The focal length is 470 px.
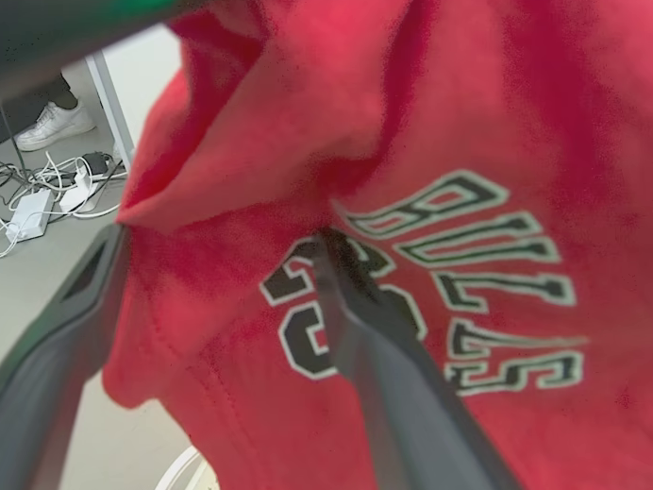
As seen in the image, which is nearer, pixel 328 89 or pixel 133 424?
pixel 328 89

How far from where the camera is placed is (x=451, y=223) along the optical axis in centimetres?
9.7

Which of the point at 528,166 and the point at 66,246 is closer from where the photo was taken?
the point at 528,166

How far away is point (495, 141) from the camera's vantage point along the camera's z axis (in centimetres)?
8.5

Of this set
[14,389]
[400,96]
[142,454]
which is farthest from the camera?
[142,454]

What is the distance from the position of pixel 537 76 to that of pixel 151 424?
70.7 centimetres

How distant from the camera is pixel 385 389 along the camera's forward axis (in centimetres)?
7.4

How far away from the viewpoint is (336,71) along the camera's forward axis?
0.234 feet

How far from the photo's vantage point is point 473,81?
0.079 meters

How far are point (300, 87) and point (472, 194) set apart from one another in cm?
3.9

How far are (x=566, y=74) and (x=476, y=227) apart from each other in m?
0.031

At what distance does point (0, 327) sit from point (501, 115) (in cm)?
102.0

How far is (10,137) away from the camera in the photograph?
147.3cm

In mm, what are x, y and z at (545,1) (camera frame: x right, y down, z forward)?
(33, -37, 74)

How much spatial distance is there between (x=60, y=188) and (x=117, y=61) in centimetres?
64.6

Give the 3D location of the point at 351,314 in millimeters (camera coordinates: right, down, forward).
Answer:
(4, 12, 84)

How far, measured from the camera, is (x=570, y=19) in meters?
0.074

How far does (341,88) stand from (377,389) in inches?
1.87

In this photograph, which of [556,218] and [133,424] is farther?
[133,424]

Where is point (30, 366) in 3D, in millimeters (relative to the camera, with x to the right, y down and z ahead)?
(-44, 19, 63)

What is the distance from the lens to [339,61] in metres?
0.071

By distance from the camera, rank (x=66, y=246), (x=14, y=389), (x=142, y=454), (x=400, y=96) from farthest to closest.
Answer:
(x=66, y=246) > (x=142, y=454) > (x=400, y=96) > (x=14, y=389)

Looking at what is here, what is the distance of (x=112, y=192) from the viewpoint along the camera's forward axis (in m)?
1.209
